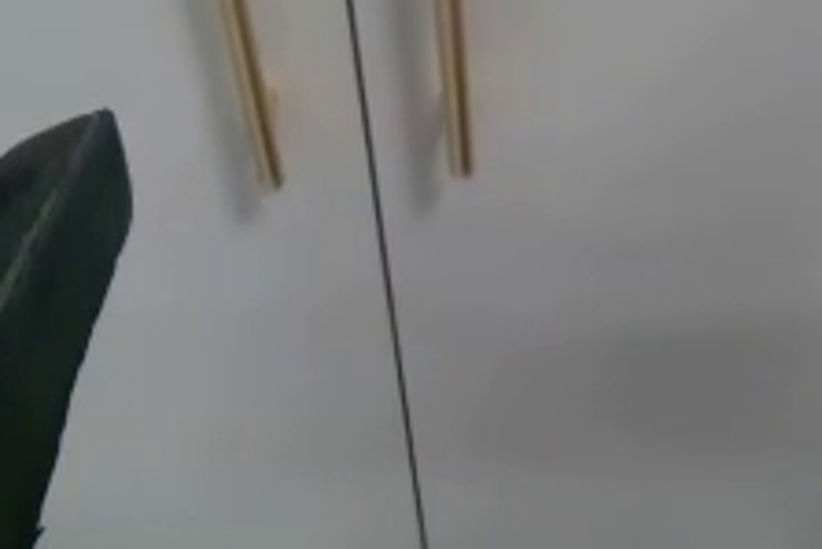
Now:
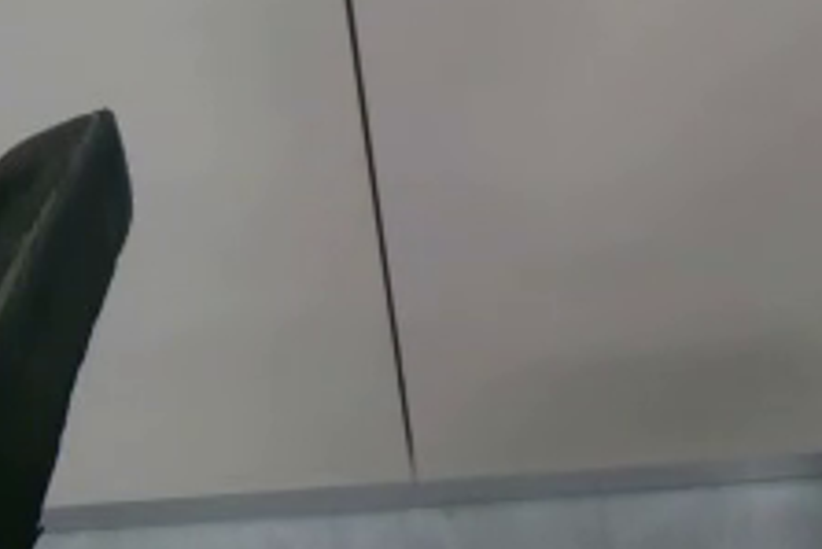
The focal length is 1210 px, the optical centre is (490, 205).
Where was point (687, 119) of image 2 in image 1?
[663, 366]
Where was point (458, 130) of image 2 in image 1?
[476, 377]
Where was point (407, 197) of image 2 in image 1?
[432, 422]
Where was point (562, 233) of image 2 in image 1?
[560, 445]
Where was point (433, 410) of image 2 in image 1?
out of view
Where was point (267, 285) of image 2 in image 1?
[315, 484]
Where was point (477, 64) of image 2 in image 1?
[492, 333]
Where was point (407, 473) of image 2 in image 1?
out of view
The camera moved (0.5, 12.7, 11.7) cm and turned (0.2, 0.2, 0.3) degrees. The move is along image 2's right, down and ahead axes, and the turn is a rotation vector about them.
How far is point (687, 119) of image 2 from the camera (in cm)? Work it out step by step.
In image 1: (663, 366)
Lens distortion: small
Corrected for the turn = (663, 366) rotated by (-0.2, -0.2, -0.3) degrees = (660, 369)
Shift in y = 369 - 119 = 250 px
Pixels from centre = 369 - 205 = 164 px
Depth = (focal length * move down - pixels from centre * move ahead) / shift = (1210 * 12.7 - 164 * 11.7) / 250 = (15367 - 1918.8) / 250 = 13448.2 / 250 = 53.8 cm
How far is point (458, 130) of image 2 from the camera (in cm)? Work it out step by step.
In image 1: (476, 377)
Lens distortion: small
Corrected for the turn = (476, 377) rotated by (-0.2, -0.2, -0.3) degrees = (473, 381)
Shift in y = 381 - 130 = 251 px
Pixels from centre = 381 - 205 = 176 px
Depth = (focal length * move down - pixels from centre * move ahead) / shift = (1210 * 12.7 - 176 * 11.7) / 251 = (15367 - 2059.2) / 251 = 13307.8 / 251 = 53.0 cm
